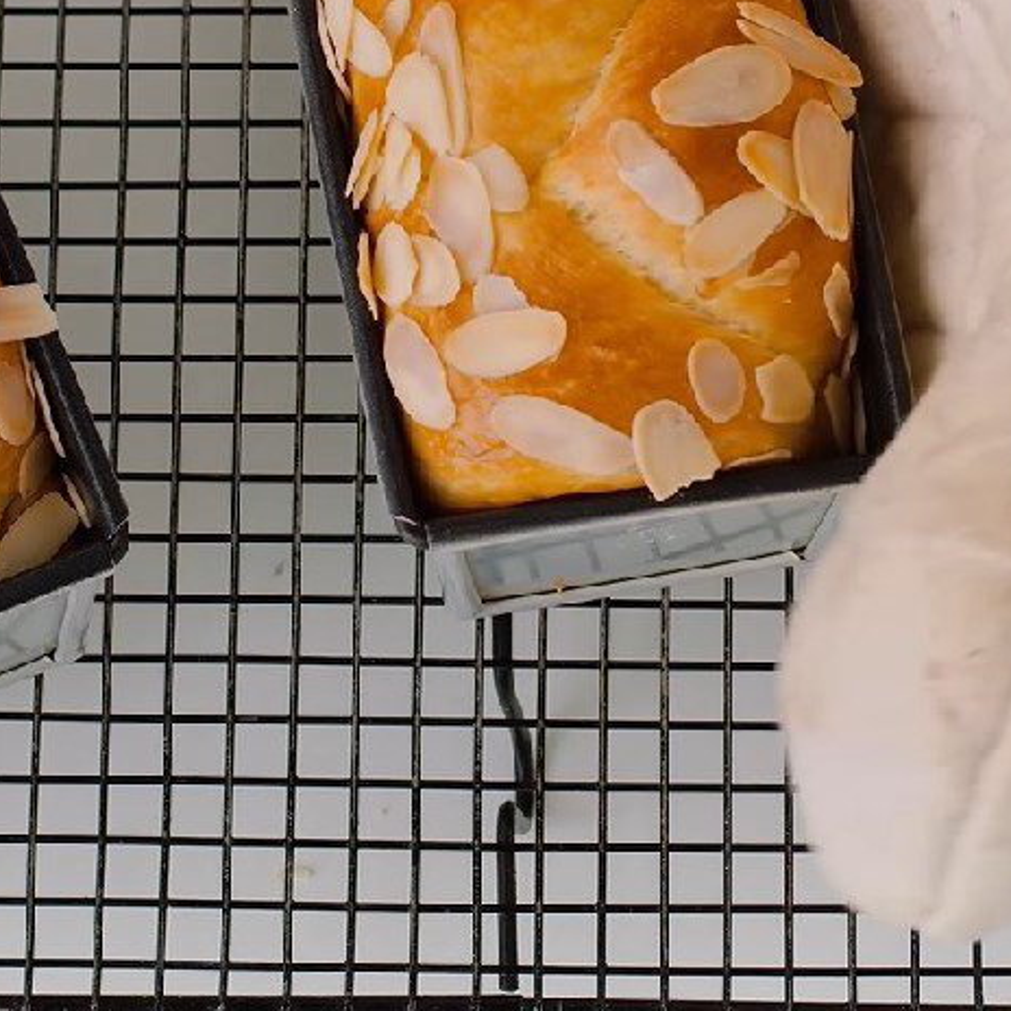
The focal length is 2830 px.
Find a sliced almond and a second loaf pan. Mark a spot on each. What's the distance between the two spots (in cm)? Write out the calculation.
Sliced almond: at (561, 436), depth ~ 44.8 cm
Second loaf pan: at (604, 519), depth ~ 44.8 cm
Gap across the image ~ 1.5 cm
Depth gap = 44.8 - 44.8 = 0.0 cm
Distance = sqrt(gap across the image**2 + depth gap**2) = sqrt(1.5**2 + 0.0**2) = 1.5 cm
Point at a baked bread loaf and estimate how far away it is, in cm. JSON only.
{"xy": [565, 22], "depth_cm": 45.7}
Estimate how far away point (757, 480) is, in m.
0.451
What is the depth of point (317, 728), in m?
0.578
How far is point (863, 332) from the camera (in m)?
0.461
